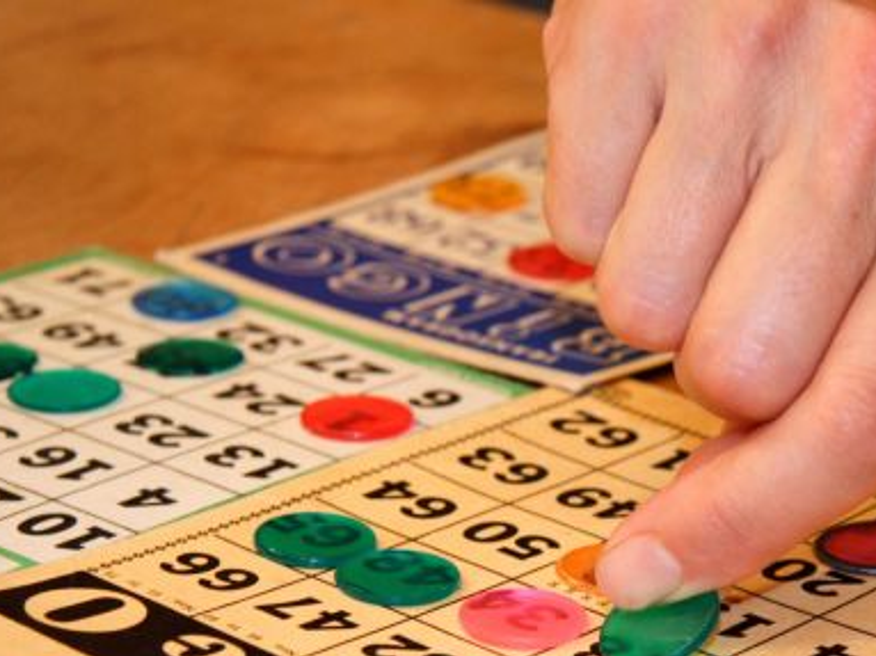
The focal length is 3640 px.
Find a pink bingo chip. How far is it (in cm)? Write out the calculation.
Pixel: (522, 618)
Opposite edges: (458, 616), (588, 622)
Size in the image = sqrt((588 - 458)^2 + (622 - 616)^2) = 130 px
Real size ≈ 2.0 cm
Depth = focal length * real size / size in the image = 3640 * 2.0 / 130 = 56.0 cm
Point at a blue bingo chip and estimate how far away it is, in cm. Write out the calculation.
Pixel: (184, 300)
Opposite edges: (133, 300), (239, 302)
Size in the image = sqrt((239 - 133)^2 + (302 - 300)^2) = 106 px
Real size ≈ 1.9 cm
Depth = focal length * real size / size in the image = 3640 * 1.9 / 106 = 65.2 cm
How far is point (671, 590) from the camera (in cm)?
53.3
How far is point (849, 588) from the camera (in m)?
0.56
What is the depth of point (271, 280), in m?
0.68
